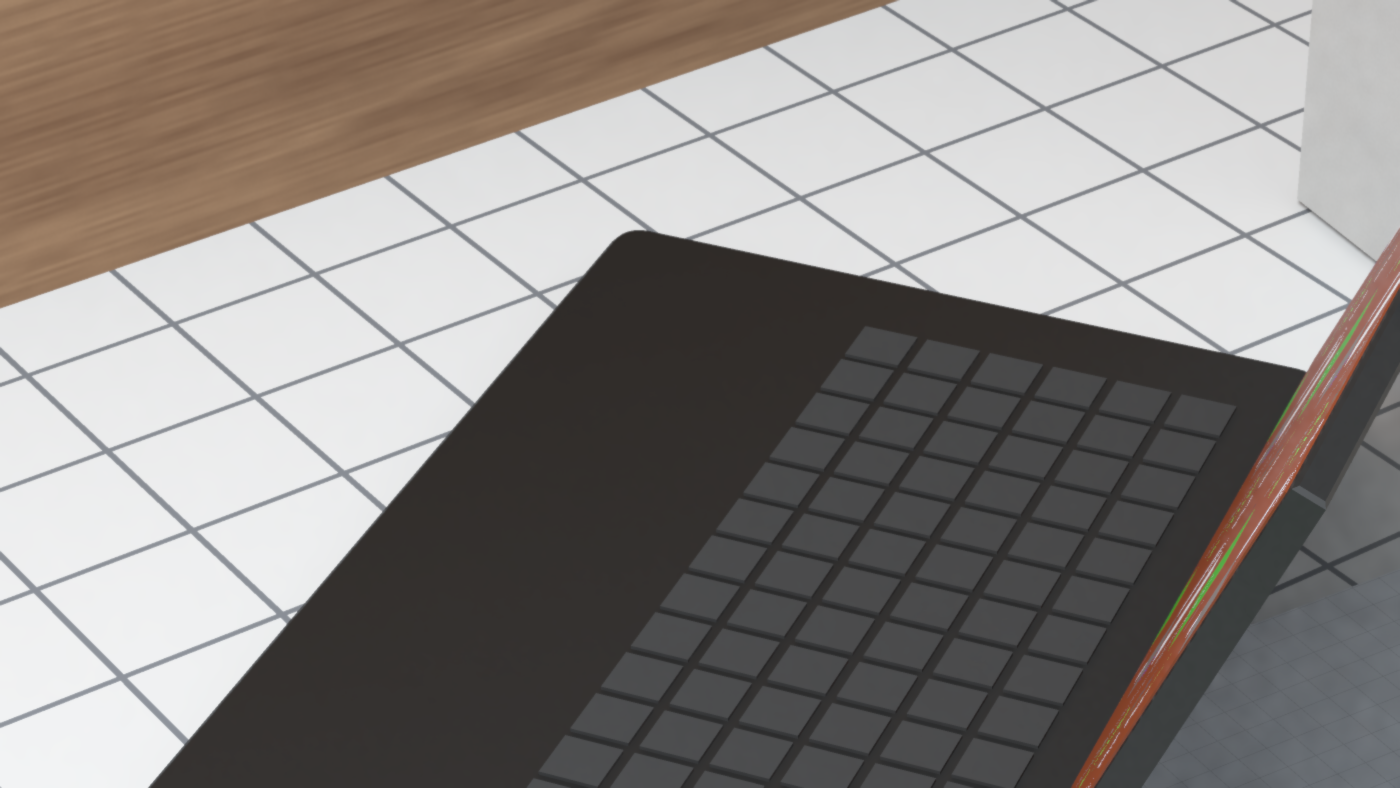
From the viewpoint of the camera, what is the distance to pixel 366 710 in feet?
3.66

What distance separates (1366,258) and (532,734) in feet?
1.15

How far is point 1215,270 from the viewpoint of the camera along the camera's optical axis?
1321 millimetres

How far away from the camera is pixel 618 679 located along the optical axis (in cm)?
112.4

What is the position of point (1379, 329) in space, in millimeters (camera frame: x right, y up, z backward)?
(143, 14, -928)

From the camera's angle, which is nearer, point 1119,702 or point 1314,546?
point 1119,702

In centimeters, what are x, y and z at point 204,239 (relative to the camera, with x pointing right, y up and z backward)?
(-15.1, 4.7, -133.9)

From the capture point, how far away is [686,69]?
142.4cm

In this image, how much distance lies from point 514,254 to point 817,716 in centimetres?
26.5

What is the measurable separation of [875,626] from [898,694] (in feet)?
0.10

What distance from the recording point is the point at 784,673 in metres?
1.13

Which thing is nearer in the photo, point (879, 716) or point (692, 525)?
point (879, 716)

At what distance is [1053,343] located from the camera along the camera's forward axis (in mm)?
1260

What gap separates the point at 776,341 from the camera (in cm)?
126.2

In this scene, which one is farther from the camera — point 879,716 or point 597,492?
point 597,492

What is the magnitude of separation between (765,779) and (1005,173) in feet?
1.09

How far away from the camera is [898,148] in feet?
4.54
